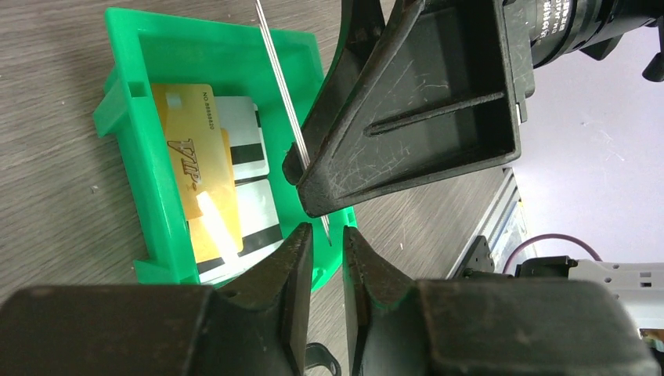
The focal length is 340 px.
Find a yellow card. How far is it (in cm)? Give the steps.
Pixel: (199, 150)
Edges: (182, 84), (225, 253)
Size in the image = √((225 - 182)² + (253 - 84)²) = 174 px
True size ≈ 11.2 cm
Distance from the camera = focal length · true size / size in the image = 340 · 11.2 / 174 = 21.9 cm
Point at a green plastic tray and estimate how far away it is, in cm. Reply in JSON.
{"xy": [171, 50], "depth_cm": 17.1}
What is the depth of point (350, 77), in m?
0.17
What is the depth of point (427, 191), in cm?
45.1
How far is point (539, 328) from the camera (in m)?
0.03
